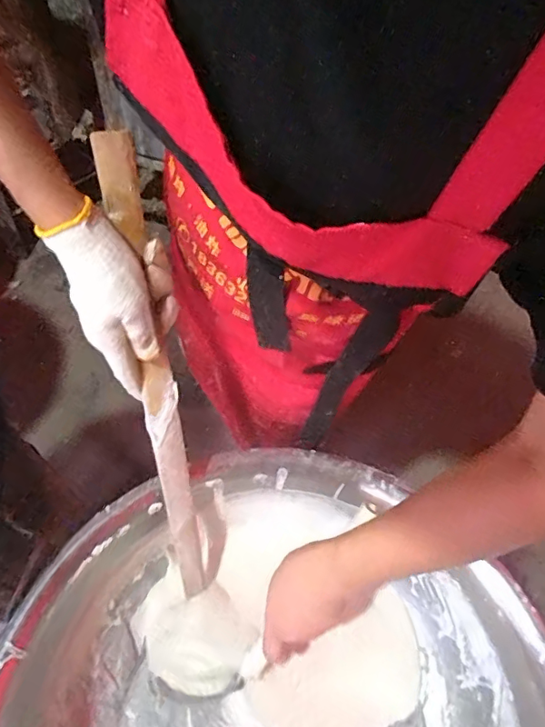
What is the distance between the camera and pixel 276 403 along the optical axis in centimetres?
59.1

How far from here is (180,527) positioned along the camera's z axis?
54.7cm

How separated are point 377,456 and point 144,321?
31.4 centimetres

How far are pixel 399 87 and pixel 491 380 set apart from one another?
0.41 metres

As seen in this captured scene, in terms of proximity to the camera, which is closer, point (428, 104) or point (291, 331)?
point (428, 104)

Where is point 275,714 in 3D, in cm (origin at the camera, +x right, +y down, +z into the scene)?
(0.4, 39.0, 57.5)

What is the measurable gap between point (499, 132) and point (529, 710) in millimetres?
543

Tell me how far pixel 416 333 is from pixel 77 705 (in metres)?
0.54

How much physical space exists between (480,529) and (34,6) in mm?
431

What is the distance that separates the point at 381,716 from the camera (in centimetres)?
58.6

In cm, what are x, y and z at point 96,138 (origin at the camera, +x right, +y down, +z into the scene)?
(-12.9, -16.5, 38.0)

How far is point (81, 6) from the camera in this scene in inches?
13.12

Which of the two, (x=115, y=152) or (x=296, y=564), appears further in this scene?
(x=296, y=564)

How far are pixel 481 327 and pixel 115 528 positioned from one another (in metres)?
0.45

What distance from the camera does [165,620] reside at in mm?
591

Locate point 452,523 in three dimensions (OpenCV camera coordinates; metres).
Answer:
(0.122, 0.109, 0.351)

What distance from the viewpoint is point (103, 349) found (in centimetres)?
43.3

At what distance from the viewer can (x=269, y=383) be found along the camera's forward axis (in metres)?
0.56

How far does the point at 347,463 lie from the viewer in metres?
0.60

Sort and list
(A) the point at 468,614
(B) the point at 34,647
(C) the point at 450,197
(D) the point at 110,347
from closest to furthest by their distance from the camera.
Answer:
(C) the point at 450,197
(D) the point at 110,347
(B) the point at 34,647
(A) the point at 468,614

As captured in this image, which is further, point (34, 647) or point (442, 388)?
point (442, 388)

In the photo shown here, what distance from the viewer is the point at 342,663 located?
1.994 ft

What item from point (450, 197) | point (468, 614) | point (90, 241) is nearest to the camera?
point (450, 197)
